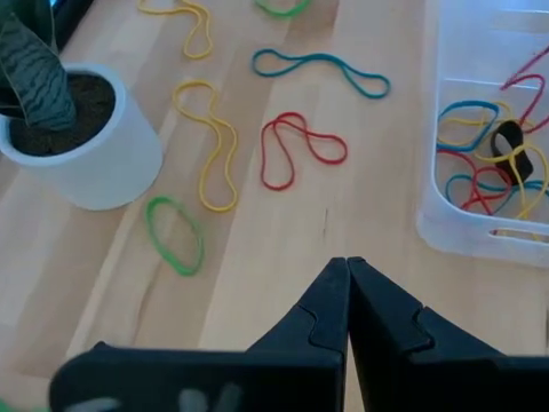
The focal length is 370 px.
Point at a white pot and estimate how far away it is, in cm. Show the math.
Pixel: (103, 173)
Endpoints: (39, 177), (136, 105)
Size in the image = sqrt((136 - 39)**2 + (177 - 105)**2) = 121 px
Actual size ~ 8.6 cm
Depth = focal length * actual size / size in the image = 370 * 8.6 / 121 = 26.3 cm
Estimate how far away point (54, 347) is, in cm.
26.5
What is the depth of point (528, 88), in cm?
34.1
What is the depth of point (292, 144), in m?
0.33
